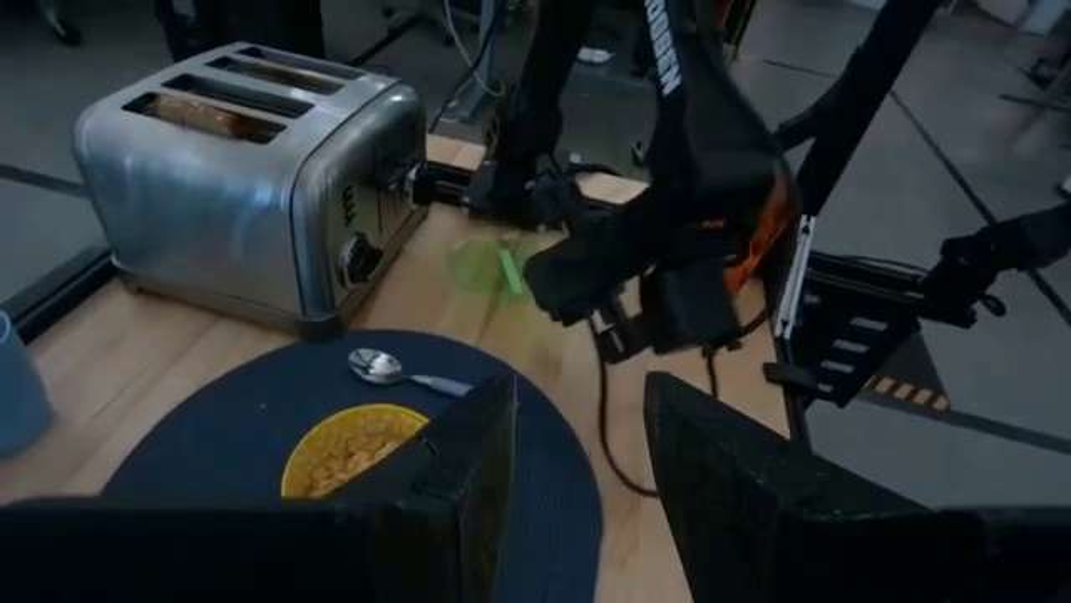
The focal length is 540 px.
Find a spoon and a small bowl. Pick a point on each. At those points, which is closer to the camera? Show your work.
Spoon: at (377, 367), depth ≈ 51.8 cm
Small bowl: at (362, 432), depth ≈ 43.7 cm
Comparison: 43.7 < 51.8
Answer: small bowl
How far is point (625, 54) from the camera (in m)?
3.525
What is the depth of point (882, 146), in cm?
354.3
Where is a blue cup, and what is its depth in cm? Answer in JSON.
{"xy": [30, 419], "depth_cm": 41.9}
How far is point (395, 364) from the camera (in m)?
0.529
